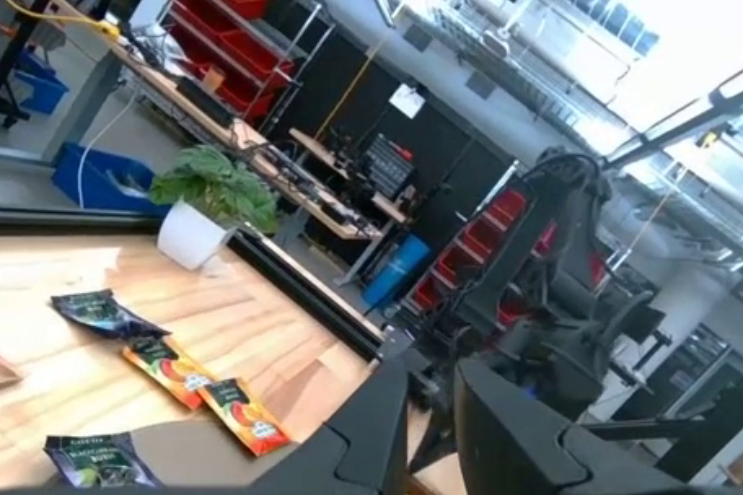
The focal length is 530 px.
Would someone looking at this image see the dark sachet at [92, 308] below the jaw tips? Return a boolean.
False.

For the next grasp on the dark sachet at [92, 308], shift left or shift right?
Left.

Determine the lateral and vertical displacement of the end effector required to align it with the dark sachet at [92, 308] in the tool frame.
Left 9.8 in, down 4.0 in.

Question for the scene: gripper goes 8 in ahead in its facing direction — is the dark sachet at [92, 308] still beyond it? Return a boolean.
True

